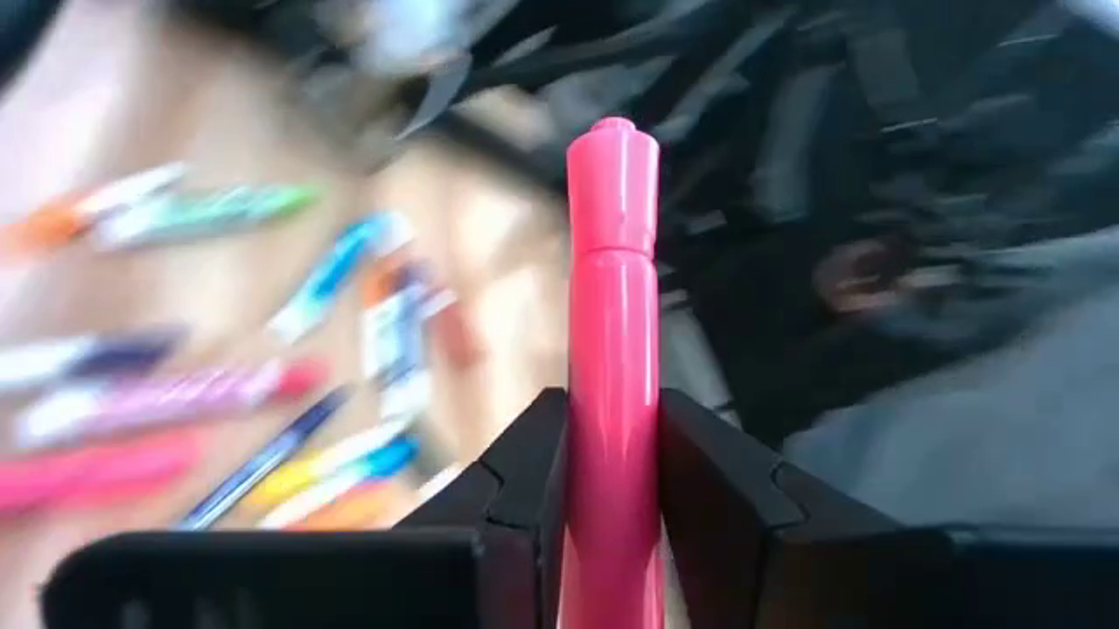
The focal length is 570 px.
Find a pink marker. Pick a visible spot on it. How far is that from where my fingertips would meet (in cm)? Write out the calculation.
Where the fingertips would meet: at (615, 418), depth ≈ 11.0 cm
Pink marker: at (612, 558), depth ≈ 9.0 cm
Ahead = object depth − fingertip depth = 9.0 − 11.0 = -2.0 cm
Right of the fingertips ≈ -0.2 cm
Down from the fingertips ≈ 1.9 cm
Distance = √(ahead² + right² + down²) = √((-2.0)² + (-0.2)² + 1.9²) = 2.8 cm
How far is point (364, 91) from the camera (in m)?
0.448
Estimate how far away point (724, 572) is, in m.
0.071
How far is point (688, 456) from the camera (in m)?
0.082
